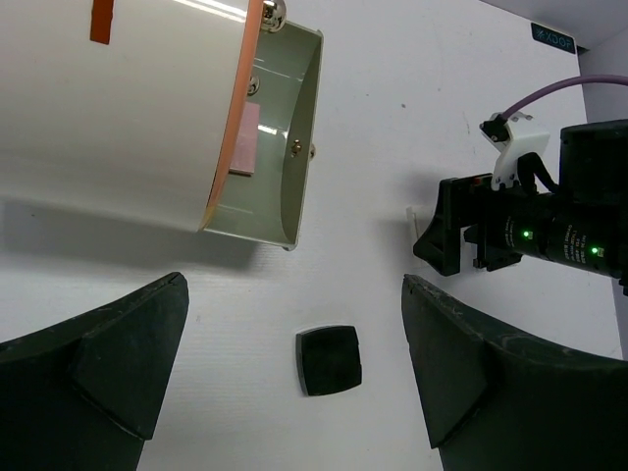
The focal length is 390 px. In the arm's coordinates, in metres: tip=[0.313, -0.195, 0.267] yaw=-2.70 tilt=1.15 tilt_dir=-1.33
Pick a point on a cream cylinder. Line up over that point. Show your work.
Cream cylinder: at (128, 108)
Spot straight below the gripper: (196, 309)
Offset right in the picture ≈ -0.067 m
Offset up in the picture ≈ 0.077 m
Picture right, in the arm's axes = (cos(yaw), sin(yaw)) = (cos(-2.70), sin(-2.70)) = (-0.904, -0.427)
Picture up, in the arm's axes = (-sin(yaw), cos(yaw)) = (0.427, -0.904)
Move = offset right · picture right + offset up · picture up = -0.067 · (-0.904, -0.427) + 0.077 · (0.427, -0.904) = (0.093, -0.041) m
New position = tip + move = (0.313, -0.195) + (0.093, -0.041) = (0.406, -0.236) m
Distance to move = √(0.093² + (-0.041)²) = 0.102 m
Lined up before the move (within 0.02 m)? 0.102 ≥ 0.02, so no
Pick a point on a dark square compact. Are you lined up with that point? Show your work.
Dark square compact: at (329, 360)
Spot straight below the gripper: (196, 309)
Offset right in the picture ≈ 0.134 m
Offset up in the picture ≈ -0.050 m
Picture right, in the arm's axes = (cos(yaw), sin(yaw)) = (cos(-2.70), sin(-2.70)) = (-0.904, -0.427)
Picture up, in the arm's axes = (-sin(yaw), cos(yaw)) = (0.427, -0.904)
Move = offset right · picture right + offset up · picture up = 0.134 · (-0.904, -0.427) + (-0.050) · (0.427, -0.904) = (-0.142, -0.012) m
New position = tip + move = (0.313, -0.195) + (-0.142, -0.012) = (0.171, -0.207) m
Distance to move = √((-0.142)² + (-0.012)²) = 0.143 m
Lined up (within 0.02 m)? 0.143 ≥ 0.02, so no
